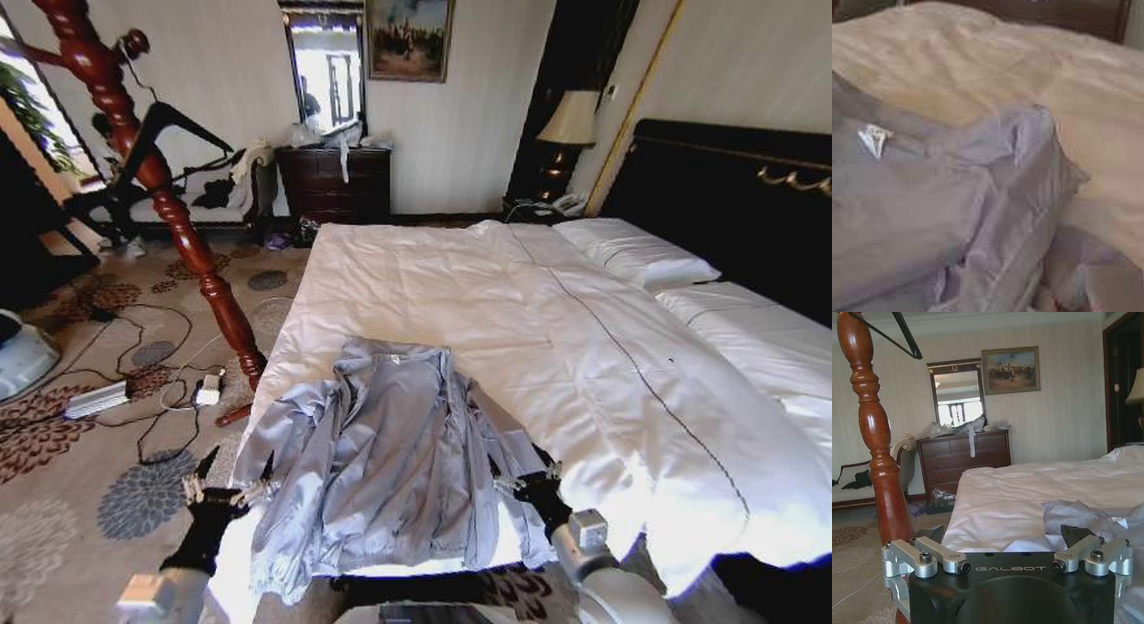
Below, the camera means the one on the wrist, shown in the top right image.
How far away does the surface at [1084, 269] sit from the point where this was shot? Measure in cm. About 42.6cm from the camera.
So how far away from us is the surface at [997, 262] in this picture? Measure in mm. Looks like 423mm.
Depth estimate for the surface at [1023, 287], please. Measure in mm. The camera is 406mm from the surface at [1023, 287].
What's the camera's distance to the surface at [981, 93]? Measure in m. Maybe 0.962m.
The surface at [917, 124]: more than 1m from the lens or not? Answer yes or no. No.
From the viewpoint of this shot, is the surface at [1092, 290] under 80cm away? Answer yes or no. Yes.
